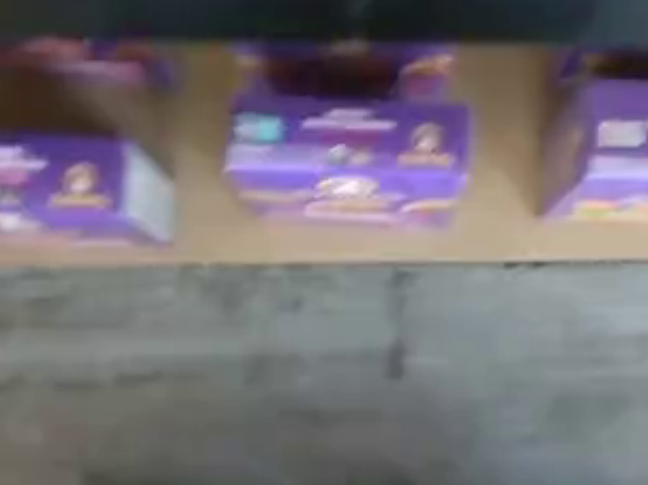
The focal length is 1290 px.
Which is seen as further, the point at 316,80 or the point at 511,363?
the point at 511,363

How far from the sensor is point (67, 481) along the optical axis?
1.016 meters

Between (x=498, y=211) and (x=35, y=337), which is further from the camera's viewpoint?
(x=35, y=337)

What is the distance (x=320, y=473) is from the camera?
39.73 inches

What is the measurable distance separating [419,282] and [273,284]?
11.6cm

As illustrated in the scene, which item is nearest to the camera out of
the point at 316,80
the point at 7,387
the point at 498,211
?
the point at 316,80

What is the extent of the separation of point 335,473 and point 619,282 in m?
0.271

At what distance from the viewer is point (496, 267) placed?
1023mm

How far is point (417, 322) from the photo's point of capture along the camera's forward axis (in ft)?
3.350

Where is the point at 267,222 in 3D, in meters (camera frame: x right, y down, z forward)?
(-0.042, -0.015, 0.964)

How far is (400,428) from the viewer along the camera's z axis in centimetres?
101.1

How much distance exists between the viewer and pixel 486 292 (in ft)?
3.354

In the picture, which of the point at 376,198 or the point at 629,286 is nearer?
the point at 376,198

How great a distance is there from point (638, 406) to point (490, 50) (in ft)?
0.995

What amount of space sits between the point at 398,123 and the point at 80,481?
1.415ft

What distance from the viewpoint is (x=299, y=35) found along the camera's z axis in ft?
1.167

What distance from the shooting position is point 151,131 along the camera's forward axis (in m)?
0.970

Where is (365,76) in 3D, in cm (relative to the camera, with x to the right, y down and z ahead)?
(2.8, -11.2, 86.9)

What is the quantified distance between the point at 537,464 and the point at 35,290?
41.5 cm

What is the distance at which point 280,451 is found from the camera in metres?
1.012

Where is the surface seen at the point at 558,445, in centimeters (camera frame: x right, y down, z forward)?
(18.4, 16.0, 100.4)

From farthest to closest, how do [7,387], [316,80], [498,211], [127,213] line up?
[7,387], [498,211], [316,80], [127,213]

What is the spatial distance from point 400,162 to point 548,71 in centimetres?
25.9
